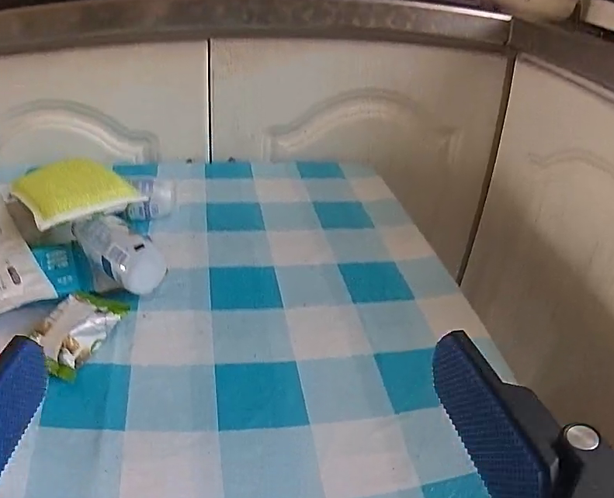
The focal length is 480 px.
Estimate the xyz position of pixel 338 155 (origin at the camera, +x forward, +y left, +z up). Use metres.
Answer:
(0.615, -0.042, 0.121)

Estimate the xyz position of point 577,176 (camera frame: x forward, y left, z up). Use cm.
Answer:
(49.6, -32.2, 7.7)

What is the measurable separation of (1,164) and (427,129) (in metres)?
0.567

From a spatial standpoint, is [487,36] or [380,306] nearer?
[380,306]

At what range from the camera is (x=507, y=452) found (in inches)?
3.12

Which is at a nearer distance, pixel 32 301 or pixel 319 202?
pixel 32 301

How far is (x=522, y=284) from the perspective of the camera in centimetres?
61.5

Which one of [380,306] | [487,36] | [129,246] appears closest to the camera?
[129,246]

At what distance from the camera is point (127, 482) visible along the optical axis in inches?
9.07

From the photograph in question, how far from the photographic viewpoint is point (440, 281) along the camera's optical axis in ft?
1.372

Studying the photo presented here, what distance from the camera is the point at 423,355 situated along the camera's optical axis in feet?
1.124

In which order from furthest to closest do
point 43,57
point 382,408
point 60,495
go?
point 43,57 > point 382,408 > point 60,495

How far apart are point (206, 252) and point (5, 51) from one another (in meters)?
0.340

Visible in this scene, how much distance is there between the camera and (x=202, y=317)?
13.81 inches

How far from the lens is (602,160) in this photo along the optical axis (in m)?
0.450

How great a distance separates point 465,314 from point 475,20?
1.213 ft

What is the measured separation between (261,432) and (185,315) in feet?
0.383

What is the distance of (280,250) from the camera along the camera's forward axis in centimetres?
43.4

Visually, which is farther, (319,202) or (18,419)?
(319,202)

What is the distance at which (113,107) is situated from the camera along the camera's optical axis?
20.18 inches

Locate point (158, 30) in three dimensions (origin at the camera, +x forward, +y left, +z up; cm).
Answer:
(45.9, 15.6, 23.5)

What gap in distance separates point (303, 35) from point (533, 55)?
0.967 feet

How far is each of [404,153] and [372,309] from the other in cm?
32.0
